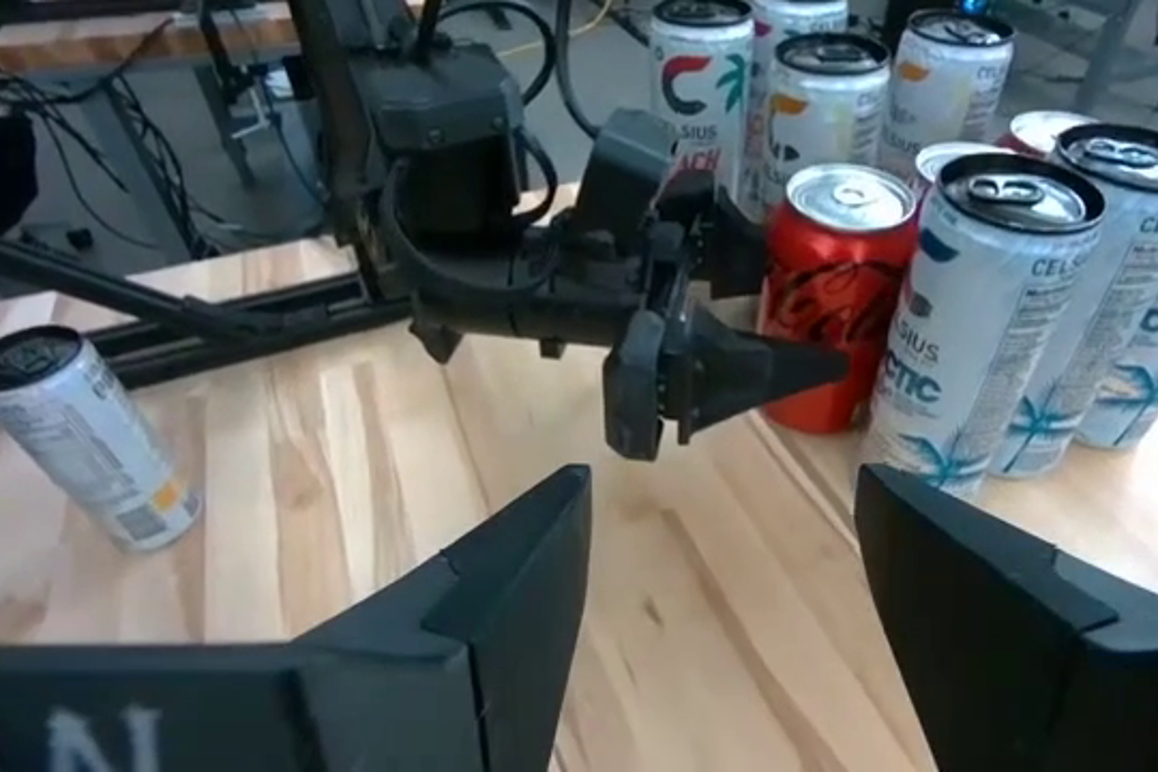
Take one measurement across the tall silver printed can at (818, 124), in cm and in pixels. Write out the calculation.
True size ~ 5.3 cm
Endpoints: (770, 118), (878, 133)
Apparent size = sqrt((878 - 770)**2 + (133 - 118)**2) = 109 px
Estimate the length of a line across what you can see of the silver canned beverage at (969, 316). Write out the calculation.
True size ~ 5.0 cm
Endpoints: (904, 293), (1043, 343)
Apparent size = sqrt((1043 - 904)**2 + (343 - 293)**2) = 148 px
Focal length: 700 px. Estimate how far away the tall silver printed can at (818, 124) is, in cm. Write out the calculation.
Depth = focal length * true size / apparent size = 700 * 5.3 / 109 = 34.0 cm
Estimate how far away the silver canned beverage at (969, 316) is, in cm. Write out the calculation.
Depth = focal length * true size / apparent size = 700 * 5.0 / 148 = 23.6 cm
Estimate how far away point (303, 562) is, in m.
0.467
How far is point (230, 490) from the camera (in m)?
0.511
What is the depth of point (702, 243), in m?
0.377
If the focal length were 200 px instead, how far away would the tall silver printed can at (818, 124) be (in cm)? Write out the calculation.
Depth = focal length * true size / apparent size = 200 * 5.3 / 109 = 9.7 cm
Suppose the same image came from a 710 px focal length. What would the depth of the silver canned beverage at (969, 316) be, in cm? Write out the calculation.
Depth = focal length * true size / apparent size = 710 * 5.0 / 148 = 24.0 cm
